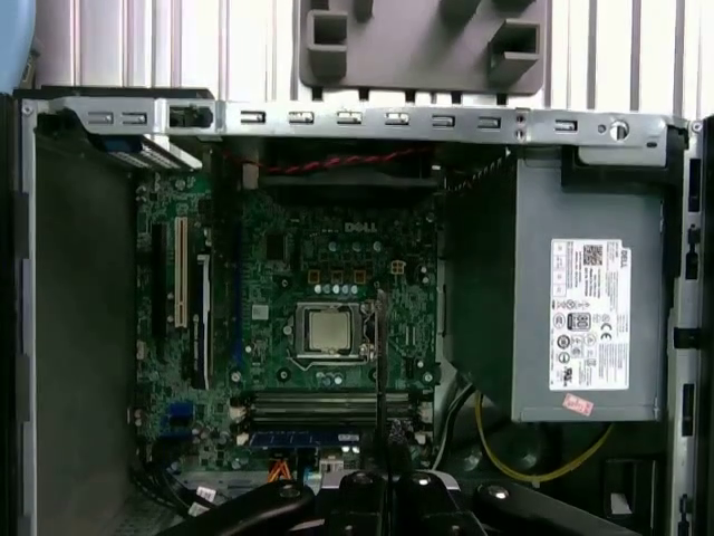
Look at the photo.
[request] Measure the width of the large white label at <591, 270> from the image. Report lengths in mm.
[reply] 42 mm.
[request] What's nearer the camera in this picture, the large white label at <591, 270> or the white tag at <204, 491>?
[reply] The large white label.
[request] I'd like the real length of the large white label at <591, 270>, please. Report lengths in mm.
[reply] 78 mm.
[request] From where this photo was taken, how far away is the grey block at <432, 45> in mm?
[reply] 369 mm.
